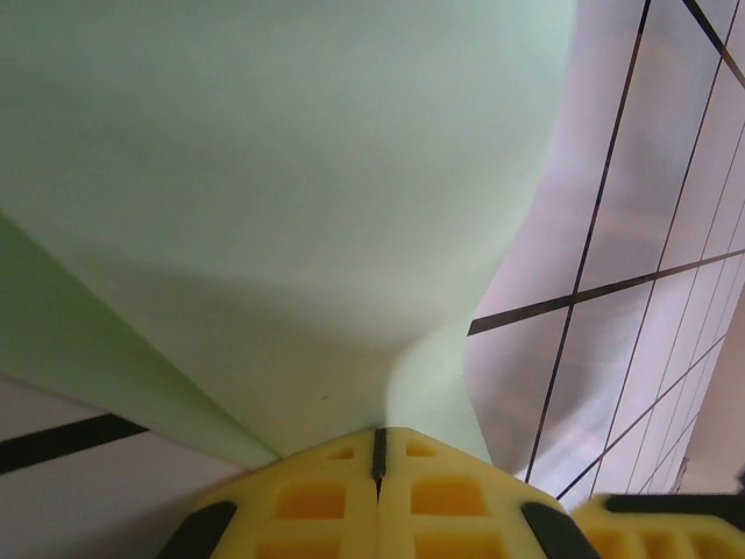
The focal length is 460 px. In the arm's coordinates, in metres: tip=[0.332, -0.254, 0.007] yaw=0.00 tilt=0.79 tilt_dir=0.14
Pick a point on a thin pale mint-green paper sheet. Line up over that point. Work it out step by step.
Thin pale mint-green paper sheet: at (288, 186)
Going straight down, the gripper lands at: (370, 445)
Gap right in the image ≈ -0.017 m
Gap up in the image ≈ 0.055 m
Image right, in the arm's axes = (cos(yaw), sin(yaw)) = (cos(0.00), sin(0.00)) = (1.000, 0.000)
Image up, in the arm's axes = (-sin(yaw), cos(yaw)) = (0.000, 1.000)
Move = gap right × image right + gap up × image up = -0.017 × (1.000, 0.000) + 0.055 × (0.000, 1.000) = (-0.017, 0.055) m
New position = tip + move = (0.332, -0.254) + (-0.017, 0.055) = (0.315, -0.199) m
Distance to move = √((-0.017)² + 0.055²) = 0.058 m
Lined up to begin with (within 0.02 m)? 0.058 ≥ 0.02, so no
